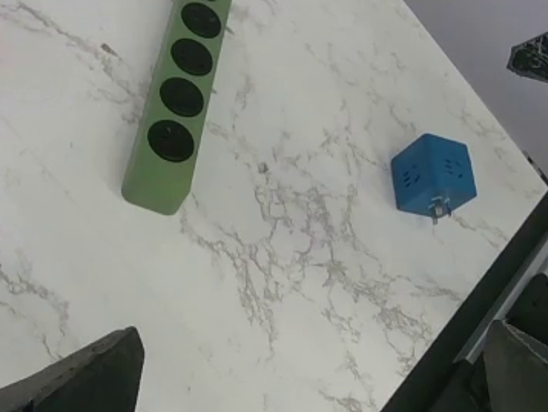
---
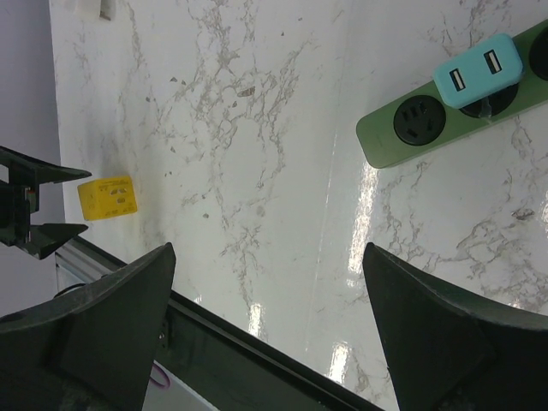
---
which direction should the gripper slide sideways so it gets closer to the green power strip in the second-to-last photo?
left
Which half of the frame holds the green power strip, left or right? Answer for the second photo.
right
